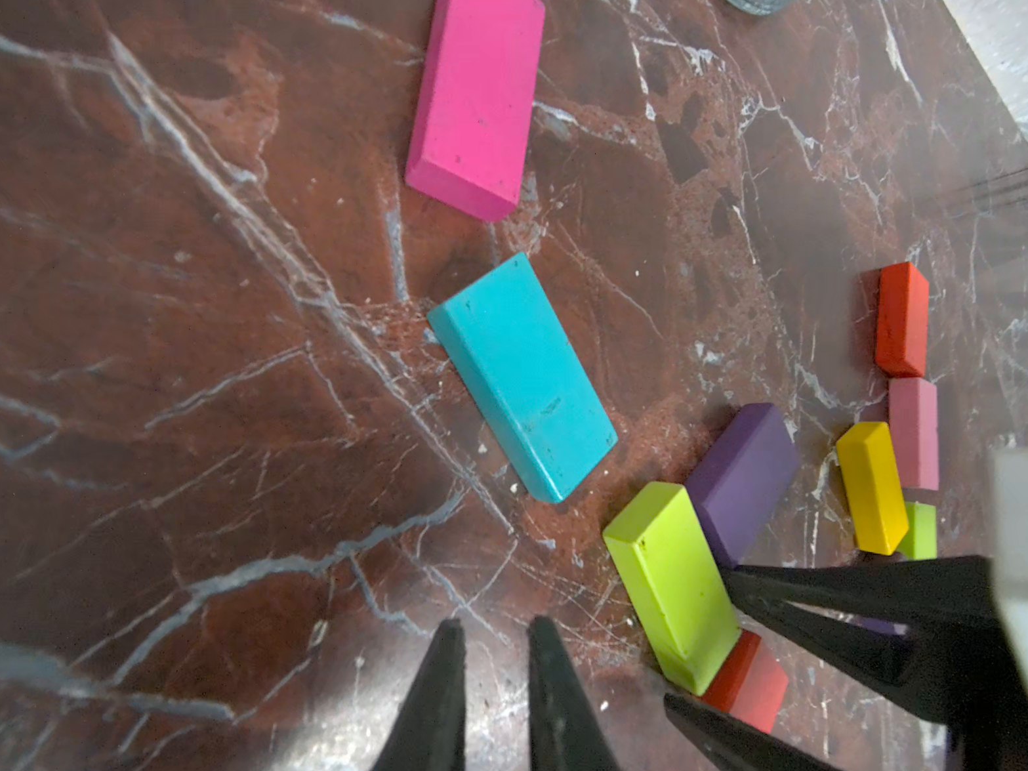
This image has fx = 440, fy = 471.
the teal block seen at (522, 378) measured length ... 0.060 metres
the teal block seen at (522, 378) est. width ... 0.031 metres
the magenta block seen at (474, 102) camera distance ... 0.115 metres
